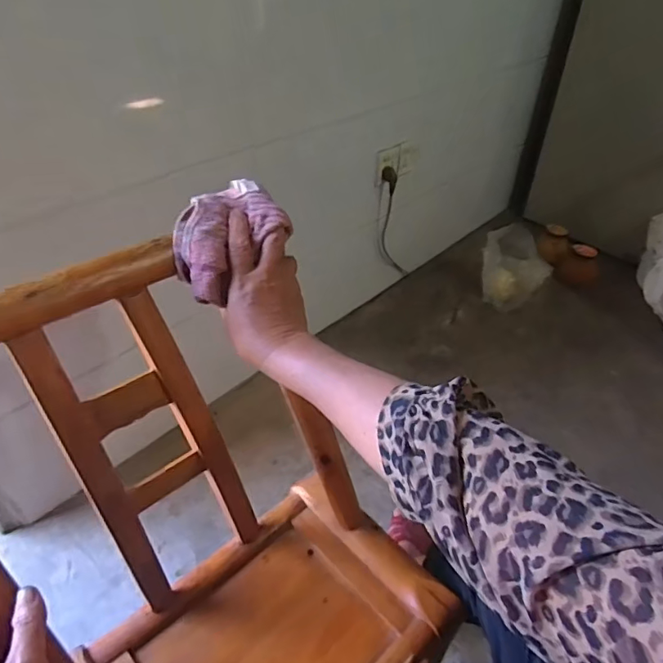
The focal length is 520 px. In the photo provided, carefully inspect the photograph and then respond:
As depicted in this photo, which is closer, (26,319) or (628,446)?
(26,319)

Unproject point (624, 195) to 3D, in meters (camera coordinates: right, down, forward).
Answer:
(1.040, -0.480, 1.746)

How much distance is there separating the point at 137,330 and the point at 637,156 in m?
1.769

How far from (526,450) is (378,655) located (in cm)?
38.3

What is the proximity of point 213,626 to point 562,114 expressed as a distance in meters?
1.890

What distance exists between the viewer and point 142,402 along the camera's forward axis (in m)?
0.522

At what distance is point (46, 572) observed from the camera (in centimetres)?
94.4

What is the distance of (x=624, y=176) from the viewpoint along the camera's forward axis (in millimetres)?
1721

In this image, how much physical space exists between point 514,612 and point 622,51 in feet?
6.067

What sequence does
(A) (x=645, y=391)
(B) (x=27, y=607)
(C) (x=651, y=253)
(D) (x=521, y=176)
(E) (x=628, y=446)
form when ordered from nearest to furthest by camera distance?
(B) (x=27, y=607) → (E) (x=628, y=446) → (A) (x=645, y=391) → (C) (x=651, y=253) → (D) (x=521, y=176)

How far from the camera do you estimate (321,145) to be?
4.300 ft

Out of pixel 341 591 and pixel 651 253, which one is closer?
pixel 341 591

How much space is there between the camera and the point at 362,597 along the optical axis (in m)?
0.608

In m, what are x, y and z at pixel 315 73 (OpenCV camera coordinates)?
(-0.029, -0.590, 1.230)

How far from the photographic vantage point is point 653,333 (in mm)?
1497

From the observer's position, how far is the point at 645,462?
3.495 feet

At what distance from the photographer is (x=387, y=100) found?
5.812 feet

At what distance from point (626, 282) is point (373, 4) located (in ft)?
4.305

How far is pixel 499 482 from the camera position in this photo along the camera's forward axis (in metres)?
0.294

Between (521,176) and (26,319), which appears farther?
(521,176)

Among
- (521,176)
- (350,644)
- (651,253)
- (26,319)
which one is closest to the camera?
(26,319)

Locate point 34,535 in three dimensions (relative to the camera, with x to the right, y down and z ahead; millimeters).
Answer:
(-541, 380, 1013)

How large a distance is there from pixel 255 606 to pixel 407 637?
0.599 feet
